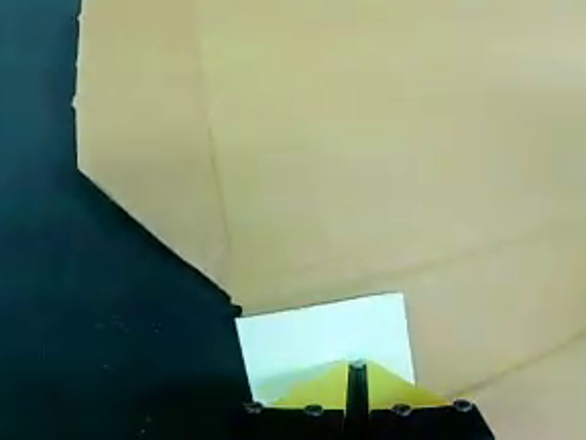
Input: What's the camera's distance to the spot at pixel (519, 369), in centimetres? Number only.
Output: 11.2
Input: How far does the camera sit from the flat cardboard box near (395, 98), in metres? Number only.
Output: 0.123
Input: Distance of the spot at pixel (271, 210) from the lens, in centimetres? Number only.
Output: 10.9
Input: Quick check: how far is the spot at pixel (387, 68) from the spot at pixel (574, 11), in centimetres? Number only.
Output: 11.2
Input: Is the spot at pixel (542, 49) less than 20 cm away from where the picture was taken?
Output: Yes.
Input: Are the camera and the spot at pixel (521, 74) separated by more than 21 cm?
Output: No.
